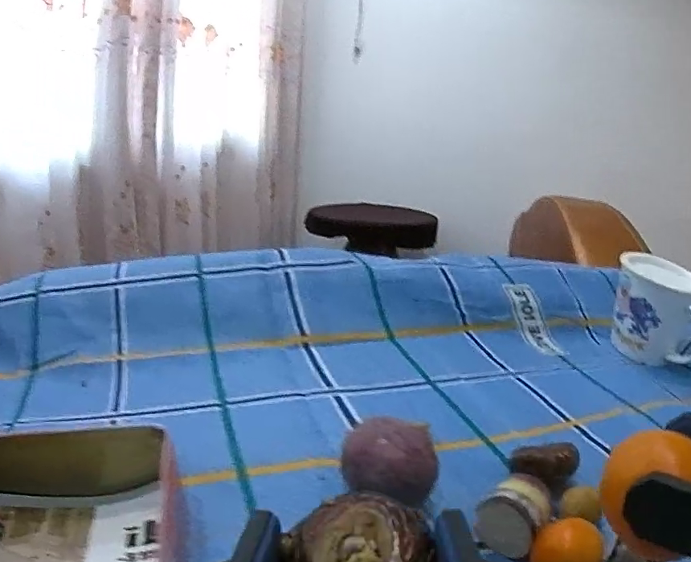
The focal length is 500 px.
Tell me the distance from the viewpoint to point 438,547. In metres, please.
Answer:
0.099
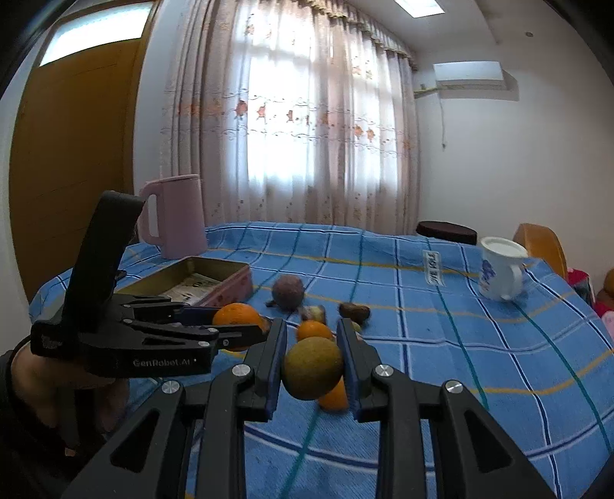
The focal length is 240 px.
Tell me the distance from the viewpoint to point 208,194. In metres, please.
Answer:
1.133
